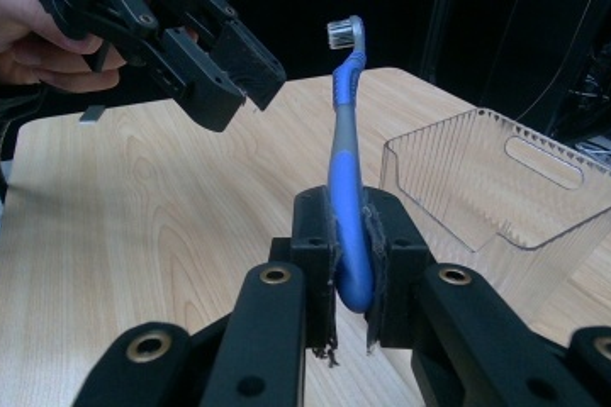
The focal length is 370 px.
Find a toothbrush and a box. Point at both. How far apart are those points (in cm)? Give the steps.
Toothbrush: at (345, 31), depth ≈ 18.8 cm
Box: at (515, 204), depth ≈ 25.7 cm
Offset in the image plane ≈ 15.4 cm
Depth offset = 25.7 - 18.8 = 6.9 cm
Total distance = √(offset in the image plane² + depth offset²) = √(15.4² + 6.9²) = 16.9 cm
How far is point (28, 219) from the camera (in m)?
0.323
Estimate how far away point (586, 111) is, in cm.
157.2
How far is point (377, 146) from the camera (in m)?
0.447
